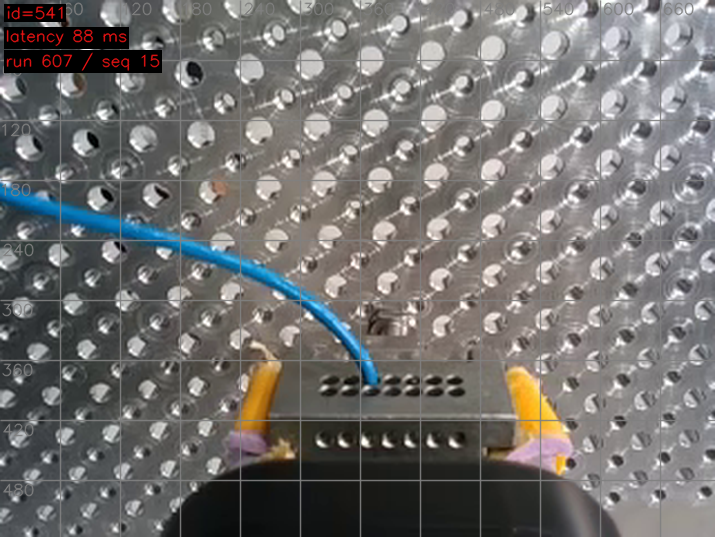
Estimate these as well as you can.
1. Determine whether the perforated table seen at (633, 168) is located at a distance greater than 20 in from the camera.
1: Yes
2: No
2: No
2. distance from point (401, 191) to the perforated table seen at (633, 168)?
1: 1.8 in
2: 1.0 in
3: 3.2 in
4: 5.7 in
3: 3.2 in
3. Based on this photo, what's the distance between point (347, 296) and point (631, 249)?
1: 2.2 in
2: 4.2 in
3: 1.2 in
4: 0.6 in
2: 4.2 in
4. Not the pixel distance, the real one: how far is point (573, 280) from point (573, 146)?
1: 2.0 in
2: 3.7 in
1: 2.0 in
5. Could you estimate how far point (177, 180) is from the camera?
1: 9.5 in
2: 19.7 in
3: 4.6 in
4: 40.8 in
1: 9.5 in
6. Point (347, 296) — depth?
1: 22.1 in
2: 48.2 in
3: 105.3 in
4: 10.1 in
4: 10.1 in
